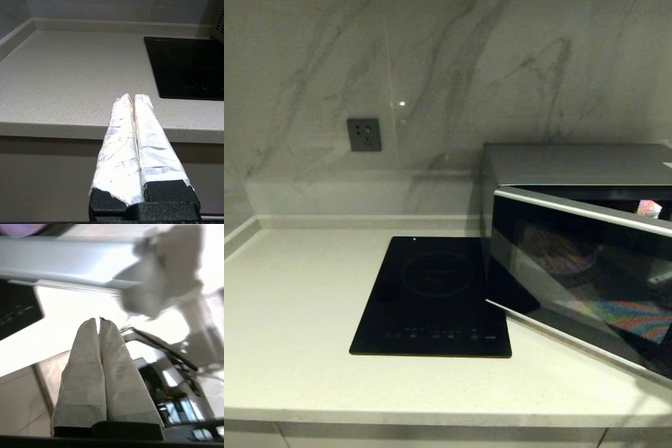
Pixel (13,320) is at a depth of 51.6 cm.
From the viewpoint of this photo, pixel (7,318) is 52.3 cm away.
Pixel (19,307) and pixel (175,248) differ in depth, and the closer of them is pixel (175,248).
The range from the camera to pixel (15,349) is 53.2 cm.
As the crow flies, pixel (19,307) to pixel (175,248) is 38.6 cm.
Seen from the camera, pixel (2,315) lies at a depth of 52.6 cm.
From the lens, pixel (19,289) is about 49.3 cm away.
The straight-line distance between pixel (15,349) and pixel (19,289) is 16.8 cm.
